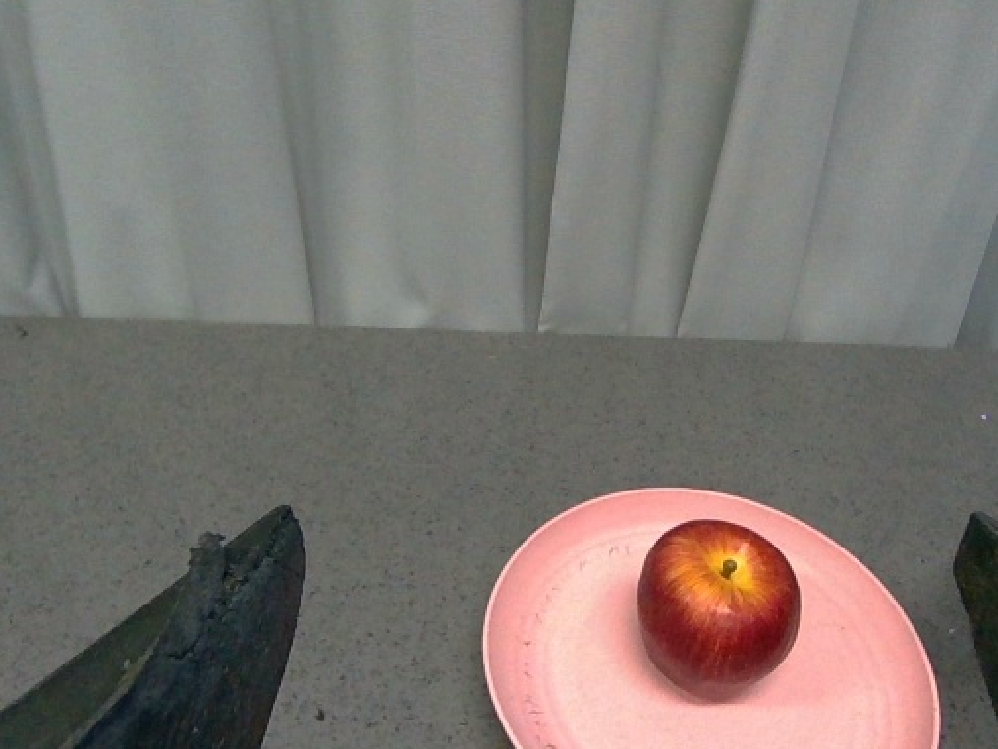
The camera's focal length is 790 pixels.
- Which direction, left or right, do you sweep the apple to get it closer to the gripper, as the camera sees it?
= left
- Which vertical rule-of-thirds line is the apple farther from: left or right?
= left
